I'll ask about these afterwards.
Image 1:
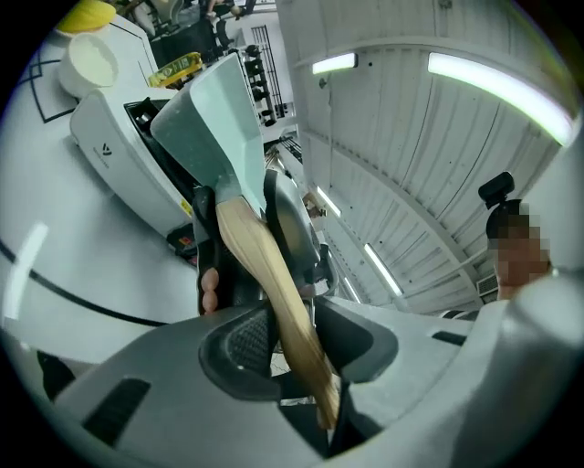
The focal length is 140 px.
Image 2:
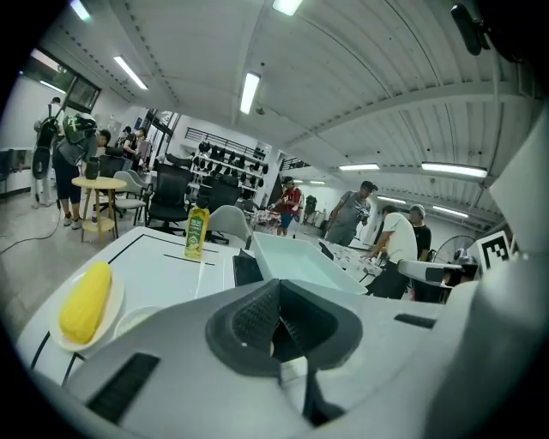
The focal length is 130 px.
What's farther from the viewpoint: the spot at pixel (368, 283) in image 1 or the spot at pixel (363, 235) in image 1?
Comparing how far the spot at pixel (368, 283) in image 1 and the spot at pixel (363, 235) in image 1 are from the camera, the farther is the spot at pixel (368, 283) in image 1.
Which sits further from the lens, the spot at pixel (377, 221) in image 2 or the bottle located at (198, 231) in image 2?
For the bottle located at (198, 231) in image 2 versus the spot at pixel (377, 221) in image 2, the deeper object is the spot at pixel (377, 221) in image 2.
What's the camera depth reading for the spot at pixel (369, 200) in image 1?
The distance between the lens and the spot at pixel (369, 200) in image 1 is 2.62 metres.
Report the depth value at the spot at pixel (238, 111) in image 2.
From the lens, the spot at pixel (238, 111) in image 2 is about 2.66 metres away.
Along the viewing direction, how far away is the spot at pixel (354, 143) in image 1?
From the lens, the spot at pixel (354, 143) in image 1 is about 2.25 metres away.
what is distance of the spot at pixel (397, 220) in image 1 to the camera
The spot at pixel (397, 220) in image 1 has a depth from the camera of 2.06 metres.
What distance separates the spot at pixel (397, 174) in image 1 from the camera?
In camera coordinates, the spot at pixel (397, 174) in image 1 has a depth of 1.70 metres.
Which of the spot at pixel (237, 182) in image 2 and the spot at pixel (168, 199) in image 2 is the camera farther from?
Of the spot at pixel (237, 182) in image 2 and the spot at pixel (168, 199) in image 2, the more remote from the camera is the spot at pixel (237, 182) in image 2.
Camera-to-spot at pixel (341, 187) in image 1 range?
The scene depth at the spot at pixel (341, 187) in image 1 is 3.42 metres.
